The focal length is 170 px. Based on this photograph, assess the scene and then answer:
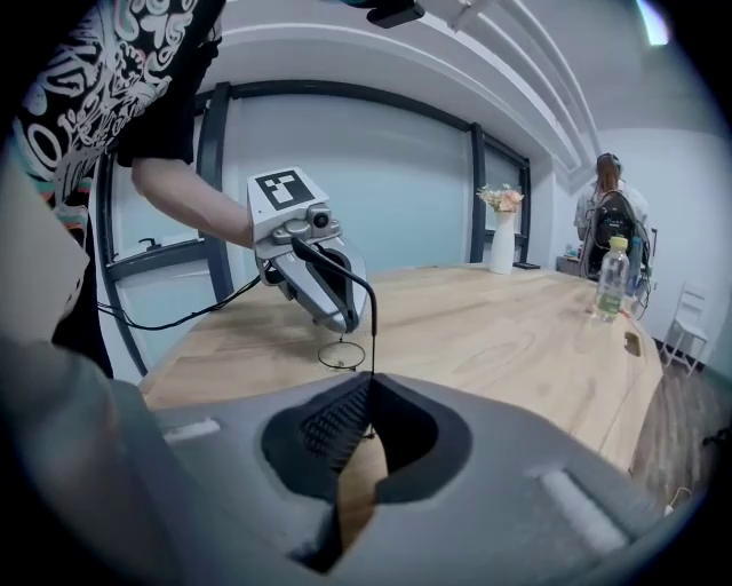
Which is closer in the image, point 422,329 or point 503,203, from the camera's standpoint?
point 422,329

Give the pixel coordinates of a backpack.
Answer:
[613,218]

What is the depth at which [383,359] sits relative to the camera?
0.609ft

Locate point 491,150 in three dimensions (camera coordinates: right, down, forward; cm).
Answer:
(114.4, -129.6, 114.8)

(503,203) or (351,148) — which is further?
(351,148)

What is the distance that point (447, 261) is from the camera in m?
1.28

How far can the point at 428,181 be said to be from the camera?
1.05 m

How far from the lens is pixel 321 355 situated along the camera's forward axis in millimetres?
195

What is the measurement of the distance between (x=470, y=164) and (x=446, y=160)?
283mm

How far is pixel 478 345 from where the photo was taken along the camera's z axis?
19.7cm

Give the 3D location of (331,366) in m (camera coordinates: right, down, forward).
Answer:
(-0.041, 0.085, 0.177)

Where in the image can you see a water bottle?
(613,282)

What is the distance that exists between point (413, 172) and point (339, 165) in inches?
19.36

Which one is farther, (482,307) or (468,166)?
(468,166)

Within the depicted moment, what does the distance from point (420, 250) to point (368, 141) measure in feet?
2.57

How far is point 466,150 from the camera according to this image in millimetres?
1075

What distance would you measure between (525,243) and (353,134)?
2.10m

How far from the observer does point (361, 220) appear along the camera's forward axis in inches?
38.77

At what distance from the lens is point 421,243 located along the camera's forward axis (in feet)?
3.79
